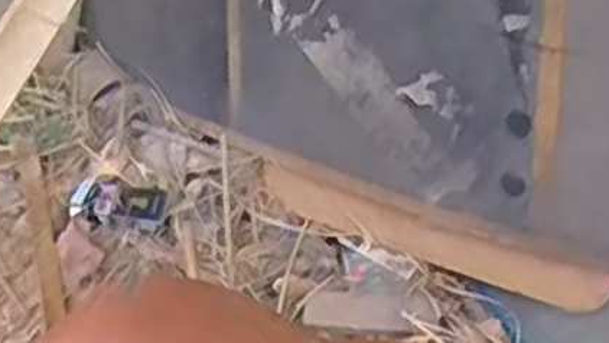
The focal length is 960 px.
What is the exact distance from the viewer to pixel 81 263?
1.043 meters

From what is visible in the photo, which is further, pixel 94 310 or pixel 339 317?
pixel 339 317

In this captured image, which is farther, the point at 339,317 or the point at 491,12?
the point at 339,317

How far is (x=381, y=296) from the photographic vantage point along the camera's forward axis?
985mm

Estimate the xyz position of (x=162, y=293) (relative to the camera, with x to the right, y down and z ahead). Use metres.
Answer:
(-0.048, 0.041, 0.329)

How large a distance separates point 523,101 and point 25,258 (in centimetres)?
56.7

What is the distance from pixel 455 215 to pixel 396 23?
7.94 inches

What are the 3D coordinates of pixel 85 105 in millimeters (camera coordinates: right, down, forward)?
(-282, -84, 1270)

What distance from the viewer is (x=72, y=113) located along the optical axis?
126.3cm

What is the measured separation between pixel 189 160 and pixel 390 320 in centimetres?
37.2

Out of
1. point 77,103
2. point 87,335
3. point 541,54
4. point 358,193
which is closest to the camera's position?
point 87,335

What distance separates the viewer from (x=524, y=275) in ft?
3.140

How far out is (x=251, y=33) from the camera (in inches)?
43.98

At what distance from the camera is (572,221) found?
0.878 meters

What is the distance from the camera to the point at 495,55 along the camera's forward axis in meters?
0.872

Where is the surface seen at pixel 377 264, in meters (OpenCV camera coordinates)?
(0.081, 0.104, 1.065)

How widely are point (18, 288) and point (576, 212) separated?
590 millimetres

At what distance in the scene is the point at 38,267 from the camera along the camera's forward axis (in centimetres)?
105.9

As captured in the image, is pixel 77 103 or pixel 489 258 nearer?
pixel 489 258

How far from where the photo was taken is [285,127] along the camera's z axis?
111.7 cm

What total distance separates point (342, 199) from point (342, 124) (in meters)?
0.095

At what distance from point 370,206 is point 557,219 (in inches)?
9.24

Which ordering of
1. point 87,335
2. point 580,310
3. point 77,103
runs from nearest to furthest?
point 87,335 → point 580,310 → point 77,103
